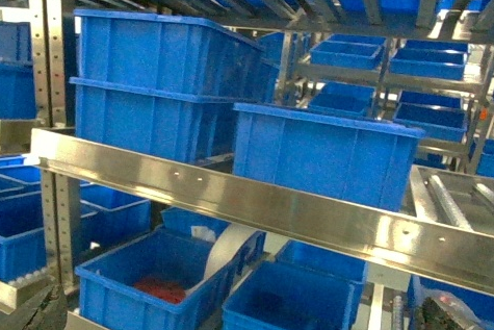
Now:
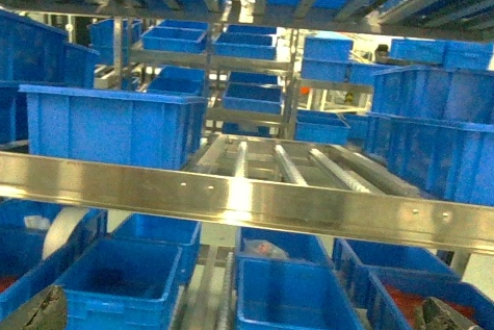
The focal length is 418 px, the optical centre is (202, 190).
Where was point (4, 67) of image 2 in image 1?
[213, 82]
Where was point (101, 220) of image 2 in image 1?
[260, 238]
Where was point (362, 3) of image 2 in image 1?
out of view
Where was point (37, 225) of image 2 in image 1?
[203, 236]
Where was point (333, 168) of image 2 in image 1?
out of view
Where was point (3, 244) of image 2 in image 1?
[169, 249]
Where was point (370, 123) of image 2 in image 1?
out of view
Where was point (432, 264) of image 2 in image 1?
out of view
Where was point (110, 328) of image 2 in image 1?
out of view
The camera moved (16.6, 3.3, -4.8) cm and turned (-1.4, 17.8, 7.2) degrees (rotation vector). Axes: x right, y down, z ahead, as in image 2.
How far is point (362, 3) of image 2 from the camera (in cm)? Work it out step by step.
In image 1: out of view, so can't triangulate
Depth by eye ≈ 131.3 cm
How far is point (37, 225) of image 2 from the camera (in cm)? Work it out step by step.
In image 1: (203, 236)
Lens distortion: small
Corrected for the turn = (203, 236) rotated by (1.4, -17.8, -7.2) degrees = (75, 235)
Shift in x = 75 − 37 = 38 px
Pixels from centre = 75 − 202 = -127 px
Depth = (focal length × move right − pixels from centre × move ahead) / shift = (418 × 16.6 − (-127) × (-4.8)) / 38 = (6938.8 − 609.6) / 38 = 6329.2 / 38 = 166.6 cm
